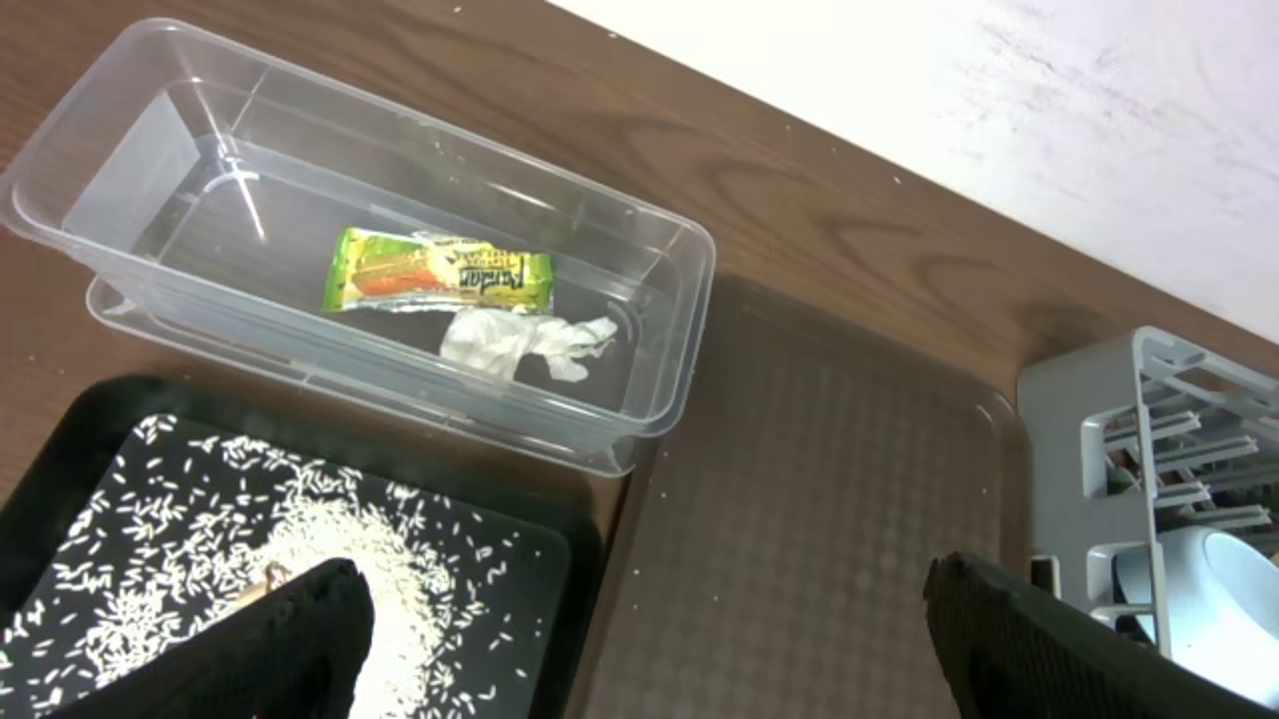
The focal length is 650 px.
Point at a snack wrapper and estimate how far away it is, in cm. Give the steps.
Position in the image: (424, 270)
Opposite edges: (333, 269), (552, 271)
Apparent size = sqrt((552 - 333)^2 + (271 - 269)^2) = 219 px
True size ≈ 13.3 cm
Depth = focal length * true size / apparent size = 650 * 13.3 / 219 = 39.5 cm
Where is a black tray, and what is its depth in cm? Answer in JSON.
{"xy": [122, 400], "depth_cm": 34.4}
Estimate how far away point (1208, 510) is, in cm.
51.4
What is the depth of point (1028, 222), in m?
0.62
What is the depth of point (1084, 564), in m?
0.43
